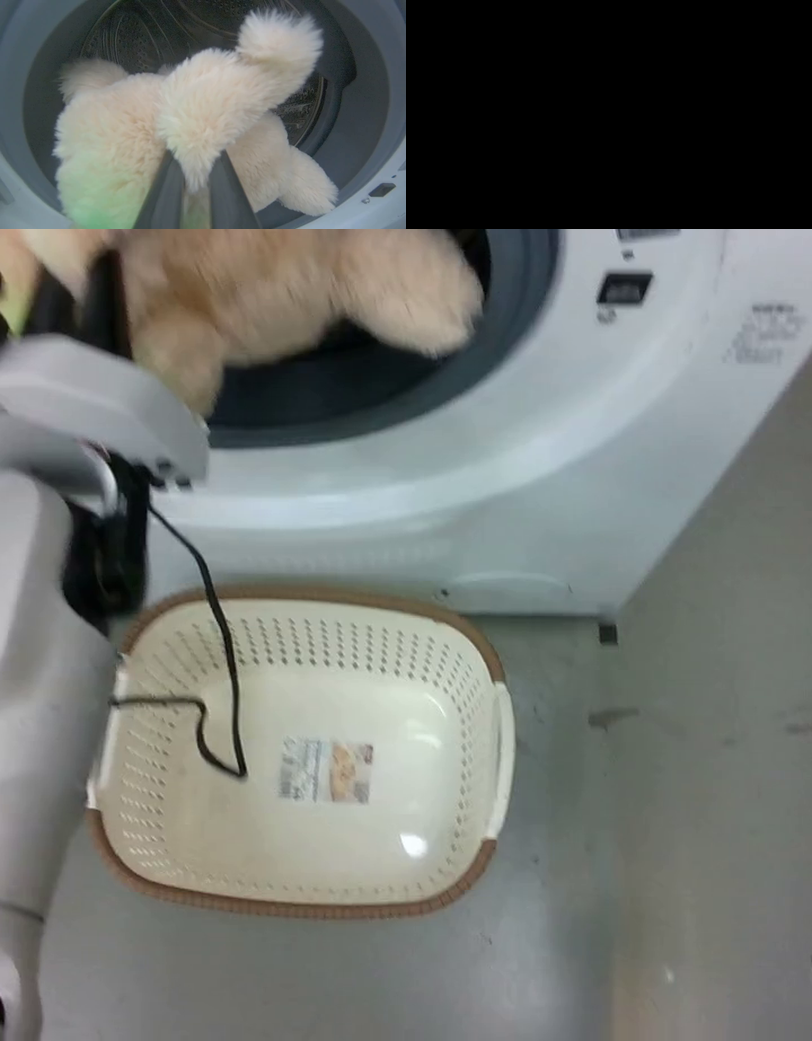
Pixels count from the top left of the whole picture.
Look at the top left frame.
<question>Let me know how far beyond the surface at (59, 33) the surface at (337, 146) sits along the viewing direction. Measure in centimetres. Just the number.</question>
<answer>9.1</answer>
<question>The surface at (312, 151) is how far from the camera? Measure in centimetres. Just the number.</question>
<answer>21.1</answer>
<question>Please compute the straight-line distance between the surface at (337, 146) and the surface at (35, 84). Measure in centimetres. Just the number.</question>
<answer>28.2</answer>
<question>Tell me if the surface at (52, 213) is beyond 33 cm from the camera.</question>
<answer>No</answer>
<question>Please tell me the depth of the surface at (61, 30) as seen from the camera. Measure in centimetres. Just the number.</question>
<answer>8.1</answer>
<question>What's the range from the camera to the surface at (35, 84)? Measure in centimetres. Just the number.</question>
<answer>9.3</answer>
